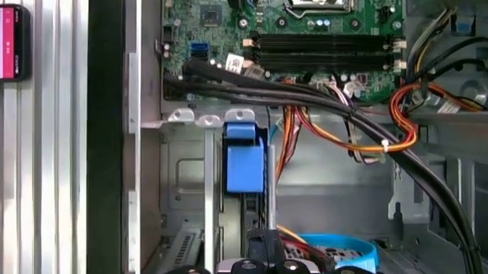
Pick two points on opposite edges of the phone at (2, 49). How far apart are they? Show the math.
Physical size: about 7.8 cm
Opposite edges: (2, 4), (3, 81)
Size in pixels = sqrt((3 - 2)^2 + (81 - 4)^2) = 77 px
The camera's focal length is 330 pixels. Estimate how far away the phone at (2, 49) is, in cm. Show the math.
Depth = focal length * physical size / size in pixels = 330 * 7.8 / 77 = 33.4 cm
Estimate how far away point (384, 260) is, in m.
0.307
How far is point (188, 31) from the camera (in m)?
0.333
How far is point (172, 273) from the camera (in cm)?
10.5
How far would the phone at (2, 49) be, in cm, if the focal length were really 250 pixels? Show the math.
Depth = focal length * physical size / size in pixels = 250 * 7.8 / 77 = 25.3 cm
